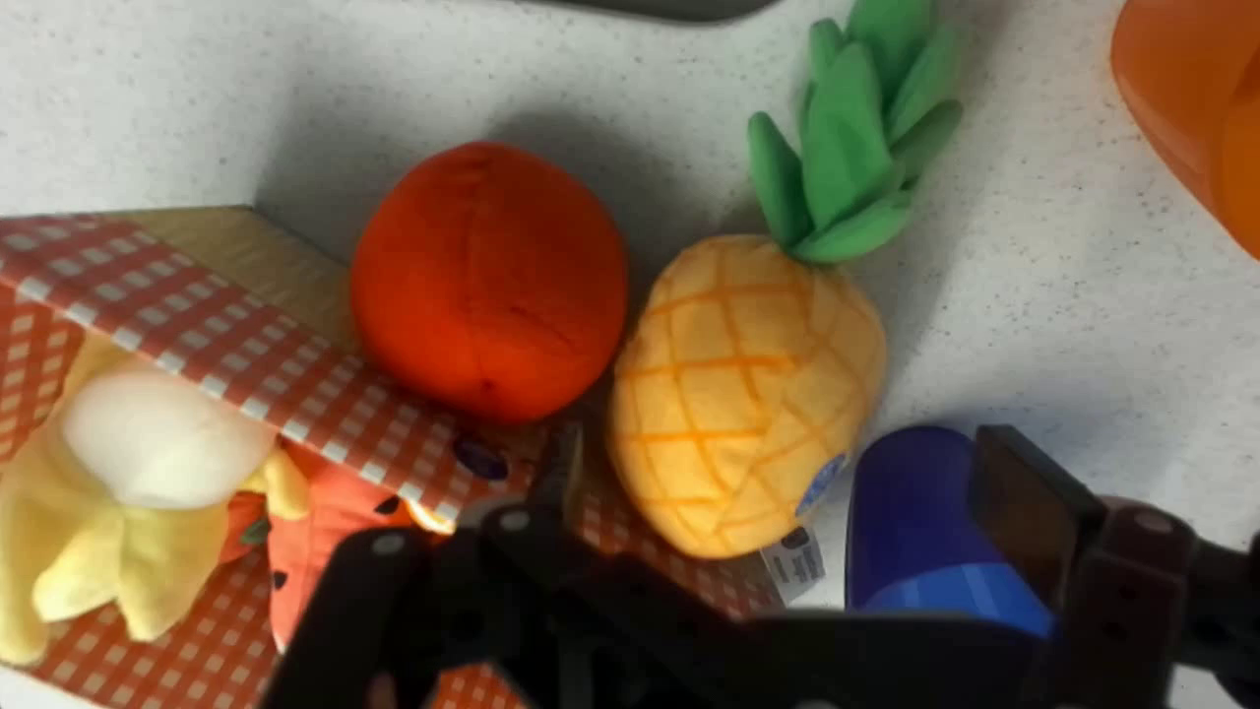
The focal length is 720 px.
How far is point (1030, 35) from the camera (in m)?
0.205
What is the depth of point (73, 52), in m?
0.237
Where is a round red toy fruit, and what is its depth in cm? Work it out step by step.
Pixel: (488, 281)
Edge pixels: (370, 221), (618, 345)
Size in the image = √((618 − 370)² + (345 − 221)²) = 277 px
Physical size ≈ 7.7 cm
Distance = focal length × physical size ÷ size in the image = 720 × 7.7 ÷ 277 = 20.0 cm
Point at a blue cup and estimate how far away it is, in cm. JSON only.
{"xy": [911, 522], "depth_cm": 22.2}
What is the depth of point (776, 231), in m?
0.196
